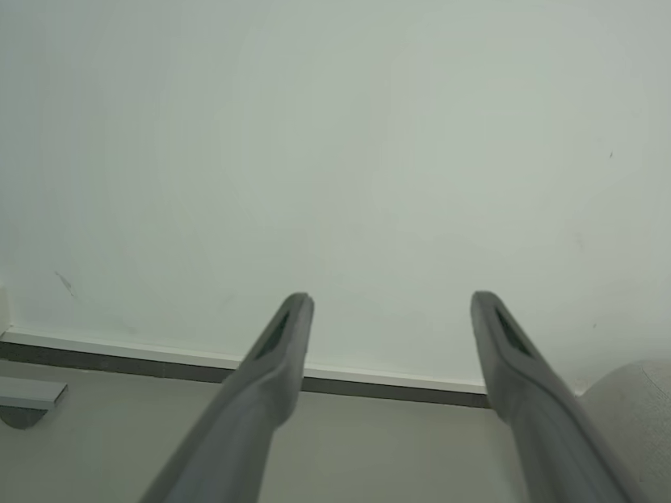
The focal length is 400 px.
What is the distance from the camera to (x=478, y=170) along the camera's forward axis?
2.145ft

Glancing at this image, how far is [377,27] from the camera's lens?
570 millimetres

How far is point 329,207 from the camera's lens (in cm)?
67.3

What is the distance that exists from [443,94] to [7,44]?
614mm

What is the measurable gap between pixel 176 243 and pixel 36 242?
22.1cm

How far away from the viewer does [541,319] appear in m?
0.779

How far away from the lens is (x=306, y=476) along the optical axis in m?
0.643

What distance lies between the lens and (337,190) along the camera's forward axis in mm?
661

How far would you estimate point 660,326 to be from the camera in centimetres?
79.7

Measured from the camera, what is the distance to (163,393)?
2.482ft

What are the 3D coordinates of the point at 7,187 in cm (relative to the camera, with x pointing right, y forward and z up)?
(-50.2, 64.8, 9.7)

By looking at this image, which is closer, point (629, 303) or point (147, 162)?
point (147, 162)

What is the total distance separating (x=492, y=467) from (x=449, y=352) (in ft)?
0.777

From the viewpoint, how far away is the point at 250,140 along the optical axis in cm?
62.9

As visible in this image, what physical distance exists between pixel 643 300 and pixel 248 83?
2.893ft

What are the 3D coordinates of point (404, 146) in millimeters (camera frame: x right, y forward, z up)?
(112, 636, 169)

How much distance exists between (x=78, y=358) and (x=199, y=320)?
23.5cm

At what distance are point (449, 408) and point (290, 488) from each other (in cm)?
40.1

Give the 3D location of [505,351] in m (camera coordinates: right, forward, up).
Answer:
(0.038, 0.083, -0.022)

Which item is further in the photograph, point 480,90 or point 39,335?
point 39,335

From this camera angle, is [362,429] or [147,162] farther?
[362,429]
